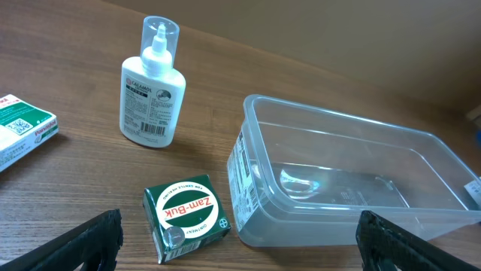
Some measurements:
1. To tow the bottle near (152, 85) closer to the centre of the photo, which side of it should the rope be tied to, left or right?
right
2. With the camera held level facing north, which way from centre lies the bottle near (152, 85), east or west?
west
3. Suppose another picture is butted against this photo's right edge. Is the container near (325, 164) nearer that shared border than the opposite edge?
yes
